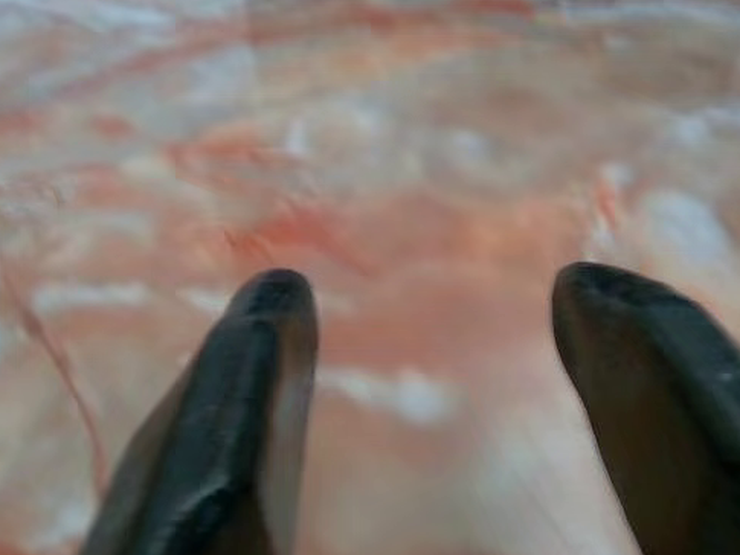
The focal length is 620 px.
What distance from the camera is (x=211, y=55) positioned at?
0.32m

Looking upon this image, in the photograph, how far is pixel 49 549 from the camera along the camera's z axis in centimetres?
12.7

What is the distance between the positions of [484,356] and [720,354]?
9.3cm

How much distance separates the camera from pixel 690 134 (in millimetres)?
246

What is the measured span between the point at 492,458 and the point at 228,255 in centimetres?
10.1

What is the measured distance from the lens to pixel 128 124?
26.7 cm

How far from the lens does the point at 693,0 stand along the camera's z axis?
1.222ft

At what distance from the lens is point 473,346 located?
0.16m

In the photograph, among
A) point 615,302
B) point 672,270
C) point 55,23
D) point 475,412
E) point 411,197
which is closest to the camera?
point 615,302

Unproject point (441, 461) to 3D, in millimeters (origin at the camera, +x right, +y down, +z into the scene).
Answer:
(16, 40, 136)

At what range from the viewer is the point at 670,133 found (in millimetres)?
247

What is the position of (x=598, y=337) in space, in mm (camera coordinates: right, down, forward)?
(32, 8, 85)

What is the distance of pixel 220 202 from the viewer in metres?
0.21

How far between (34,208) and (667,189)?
0.23 meters

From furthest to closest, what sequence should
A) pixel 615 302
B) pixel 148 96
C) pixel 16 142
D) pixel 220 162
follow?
pixel 148 96 > pixel 16 142 > pixel 220 162 > pixel 615 302

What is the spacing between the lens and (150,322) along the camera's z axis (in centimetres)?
17.2

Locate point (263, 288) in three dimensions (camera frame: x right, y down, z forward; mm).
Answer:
(-16, 2, 91)

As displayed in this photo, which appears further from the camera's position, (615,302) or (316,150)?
(316,150)

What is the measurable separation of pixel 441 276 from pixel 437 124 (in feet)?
0.32

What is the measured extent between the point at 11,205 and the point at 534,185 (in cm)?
19.1

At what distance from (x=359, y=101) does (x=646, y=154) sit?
12.2 centimetres

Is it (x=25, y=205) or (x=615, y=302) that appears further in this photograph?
(x=25, y=205)

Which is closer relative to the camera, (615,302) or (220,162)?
(615,302)
